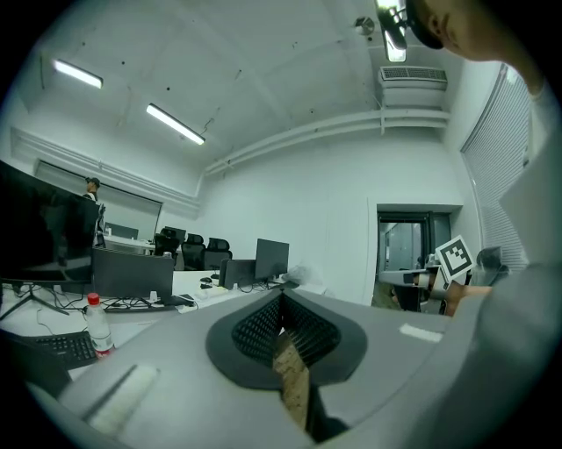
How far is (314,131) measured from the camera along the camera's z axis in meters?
1.749

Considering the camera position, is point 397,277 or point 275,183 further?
point 275,183

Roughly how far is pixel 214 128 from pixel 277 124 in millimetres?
1357

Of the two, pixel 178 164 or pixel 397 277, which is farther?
pixel 178 164

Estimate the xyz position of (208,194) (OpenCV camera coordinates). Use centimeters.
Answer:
(-207.3, -86.5, 350.1)

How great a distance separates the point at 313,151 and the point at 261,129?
1.203 meters

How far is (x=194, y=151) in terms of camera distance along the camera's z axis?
9.235ft

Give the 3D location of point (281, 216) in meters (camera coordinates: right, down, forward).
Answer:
(0.014, -0.125, 2.069)

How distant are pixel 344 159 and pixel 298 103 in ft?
3.948

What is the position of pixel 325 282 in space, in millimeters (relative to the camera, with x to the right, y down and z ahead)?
(550, 723, 1502)

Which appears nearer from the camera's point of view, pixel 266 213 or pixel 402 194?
pixel 402 194

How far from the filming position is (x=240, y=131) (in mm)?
2385

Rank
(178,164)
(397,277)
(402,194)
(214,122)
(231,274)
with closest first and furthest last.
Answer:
(397,277) < (231,274) < (402,194) < (214,122) < (178,164)

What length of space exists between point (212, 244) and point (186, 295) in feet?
3.458

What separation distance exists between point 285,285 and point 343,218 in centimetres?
105.4

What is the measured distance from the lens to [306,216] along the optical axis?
1.842 metres

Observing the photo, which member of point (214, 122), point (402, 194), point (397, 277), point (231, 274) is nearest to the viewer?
point (397, 277)

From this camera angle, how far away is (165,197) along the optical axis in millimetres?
2719

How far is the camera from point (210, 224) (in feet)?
10.085

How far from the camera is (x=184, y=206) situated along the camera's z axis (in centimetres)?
322.0

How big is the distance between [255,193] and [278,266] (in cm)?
160.9

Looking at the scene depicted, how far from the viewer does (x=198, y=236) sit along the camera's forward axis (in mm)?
2163

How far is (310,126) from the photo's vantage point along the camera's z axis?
1.576m
